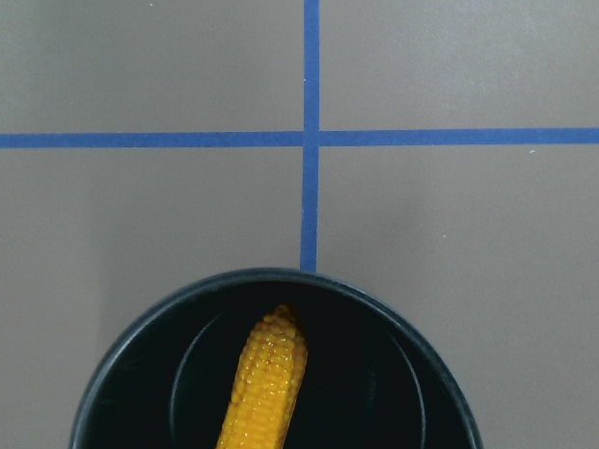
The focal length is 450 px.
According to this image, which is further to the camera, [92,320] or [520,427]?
[92,320]

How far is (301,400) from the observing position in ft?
0.87

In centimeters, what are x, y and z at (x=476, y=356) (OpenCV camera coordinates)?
(10.4, 7.7, 26.0)

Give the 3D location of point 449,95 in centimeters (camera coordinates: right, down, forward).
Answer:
(9.3, -8.1, 27.7)

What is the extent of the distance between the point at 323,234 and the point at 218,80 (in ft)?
0.41

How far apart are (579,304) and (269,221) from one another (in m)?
0.19

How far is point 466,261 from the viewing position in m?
0.27

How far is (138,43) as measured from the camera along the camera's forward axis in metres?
0.30

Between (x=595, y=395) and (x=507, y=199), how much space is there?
121mm

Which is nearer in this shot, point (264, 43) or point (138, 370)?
point (138, 370)

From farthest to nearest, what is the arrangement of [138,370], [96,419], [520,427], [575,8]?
[575,8], [520,427], [138,370], [96,419]

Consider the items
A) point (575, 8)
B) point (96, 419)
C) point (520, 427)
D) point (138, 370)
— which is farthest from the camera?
point (575, 8)

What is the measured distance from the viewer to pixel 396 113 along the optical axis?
0.28 meters

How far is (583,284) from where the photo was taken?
0.844 feet

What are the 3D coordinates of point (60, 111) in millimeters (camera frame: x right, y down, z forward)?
(-164, -78, 305)

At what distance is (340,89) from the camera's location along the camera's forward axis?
28.6 cm

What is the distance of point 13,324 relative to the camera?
11.51 inches

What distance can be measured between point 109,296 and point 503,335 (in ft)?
0.80

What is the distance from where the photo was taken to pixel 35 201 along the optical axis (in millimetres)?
300

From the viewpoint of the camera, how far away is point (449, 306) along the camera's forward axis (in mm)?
264

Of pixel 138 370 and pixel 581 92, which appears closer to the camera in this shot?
pixel 138 370

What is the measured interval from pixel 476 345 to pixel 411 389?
47mm

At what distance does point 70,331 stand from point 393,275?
0.685 feet
